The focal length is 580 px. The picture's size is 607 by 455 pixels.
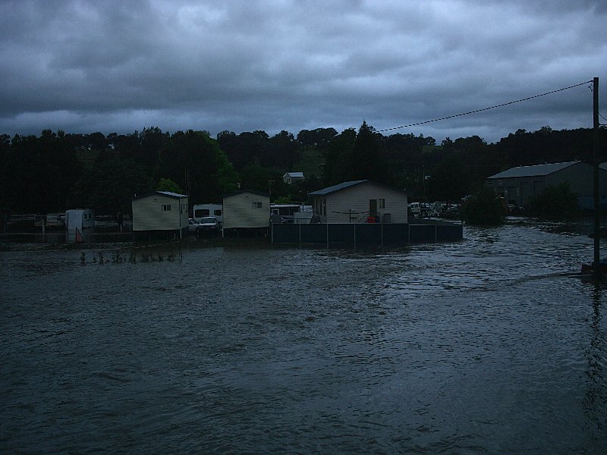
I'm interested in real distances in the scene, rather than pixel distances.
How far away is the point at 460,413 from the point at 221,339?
690 cm

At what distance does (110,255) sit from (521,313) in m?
25.6

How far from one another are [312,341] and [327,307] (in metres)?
4.26

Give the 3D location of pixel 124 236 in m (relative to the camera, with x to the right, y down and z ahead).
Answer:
(-15.57, 0.76, 50.44)

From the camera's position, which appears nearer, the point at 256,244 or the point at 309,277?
the point at 309,277

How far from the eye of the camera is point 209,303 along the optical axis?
19.4 metres

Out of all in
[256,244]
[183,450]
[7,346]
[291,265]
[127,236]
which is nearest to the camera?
[183,450]

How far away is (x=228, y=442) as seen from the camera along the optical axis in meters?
8.73

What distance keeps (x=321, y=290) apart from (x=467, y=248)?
18164 mm

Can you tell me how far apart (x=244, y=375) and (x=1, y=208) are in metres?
66.7

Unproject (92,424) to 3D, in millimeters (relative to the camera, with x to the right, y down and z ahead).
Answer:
(-3429, 3195, 9430)

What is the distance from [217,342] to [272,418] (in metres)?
5.02

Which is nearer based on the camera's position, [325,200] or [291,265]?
[291,265]

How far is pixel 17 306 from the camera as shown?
64.0 feet

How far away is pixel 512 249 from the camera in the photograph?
1432 inches

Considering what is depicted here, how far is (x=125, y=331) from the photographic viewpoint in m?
15.5

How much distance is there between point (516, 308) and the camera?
17938 mm

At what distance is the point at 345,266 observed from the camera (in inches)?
1131

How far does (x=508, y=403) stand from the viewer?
999 centimetres

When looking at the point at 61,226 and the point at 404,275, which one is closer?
the point at 404,275

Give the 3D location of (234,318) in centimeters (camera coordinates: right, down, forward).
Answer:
(-201, 267, 1700)

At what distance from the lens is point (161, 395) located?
10.7 metres

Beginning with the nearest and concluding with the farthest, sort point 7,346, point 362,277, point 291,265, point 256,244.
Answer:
point 7,346 < point 362,277 < point 291,265 < point 256,244
